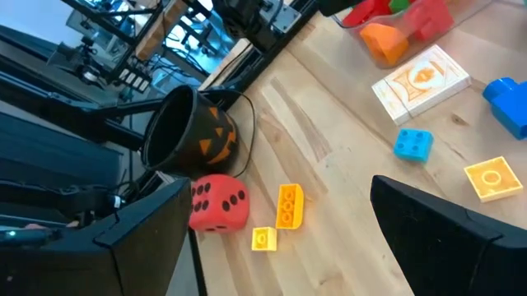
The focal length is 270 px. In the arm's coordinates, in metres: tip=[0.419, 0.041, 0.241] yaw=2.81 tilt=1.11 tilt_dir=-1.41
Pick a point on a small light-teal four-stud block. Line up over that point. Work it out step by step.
Small light-teal four-stud block: at (412, 147)
Spot straight below the gripper: (448, 260)
Error right in the picture ≈ 0.008 m (as if seen from straight overhead; perspective puts the point's pixel left of the landing spot)
Error up in the picture ≈ 0.116 m
Picture right, in the arm's axes = (cos(yaw), sin(yaw)) = (cos(2.81), sin(2.81)) = (-0.946, 0.326)
Picture up, in the arm's axes = (-sin(yaw), cos(yaw)) = (-0.326, -0.946)
Move = error right * picture right + error up * picture up = 0.008 * (-0.946, 0.326) + 0.116 * (-0.326, -0.946) = (-0.045, -0.107) m
Target = tip + move = (0.419, 0.041) + (-0.045, -0.107) = (0.374, -0.066) m
Length of the move = sqrt((-0.045)^2 + (-0.107)^2) = 0.116 m
Lined up before the move (within 0.02 m)? 0.116 >= 0.02, so no
